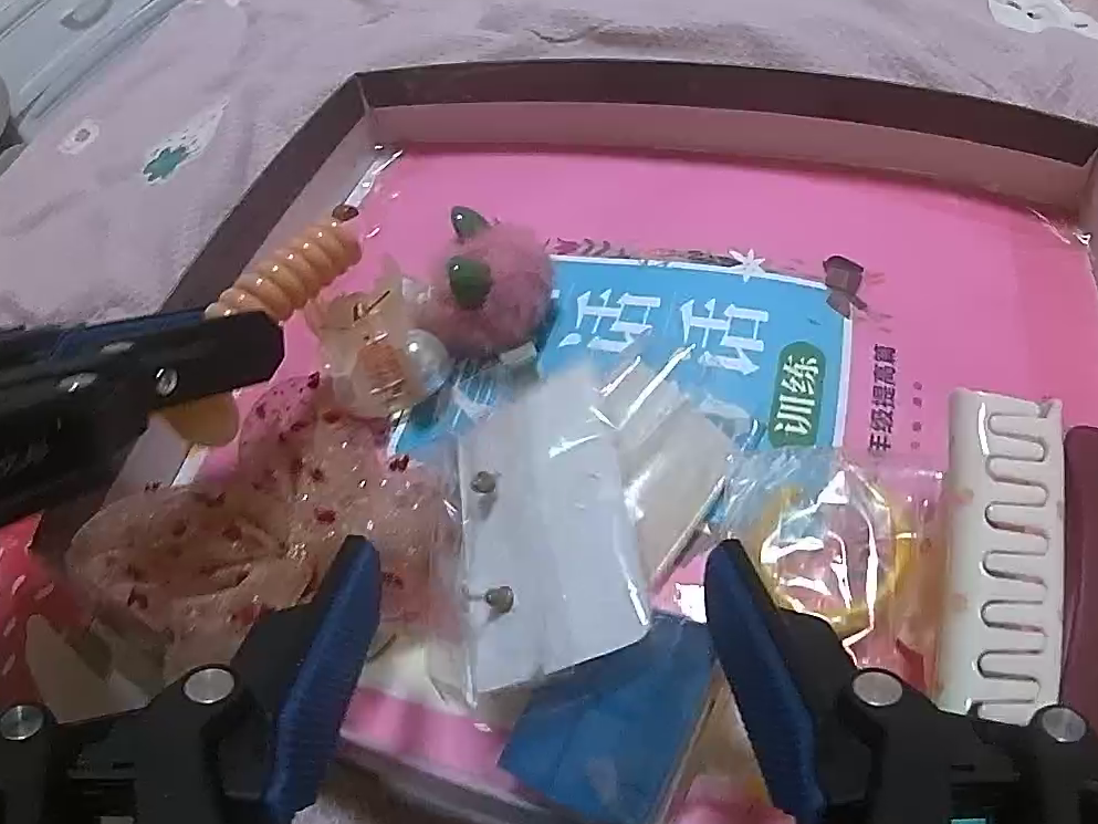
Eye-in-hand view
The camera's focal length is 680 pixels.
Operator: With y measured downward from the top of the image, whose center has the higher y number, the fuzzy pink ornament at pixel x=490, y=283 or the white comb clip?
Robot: the white comb clip
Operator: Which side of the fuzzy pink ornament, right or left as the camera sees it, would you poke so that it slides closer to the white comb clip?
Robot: left
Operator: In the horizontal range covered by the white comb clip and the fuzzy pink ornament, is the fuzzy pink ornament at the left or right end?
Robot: left
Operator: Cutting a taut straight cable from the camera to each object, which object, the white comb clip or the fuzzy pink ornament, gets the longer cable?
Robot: the fuzzy pink ornament
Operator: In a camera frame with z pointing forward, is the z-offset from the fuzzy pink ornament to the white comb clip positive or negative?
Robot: negative
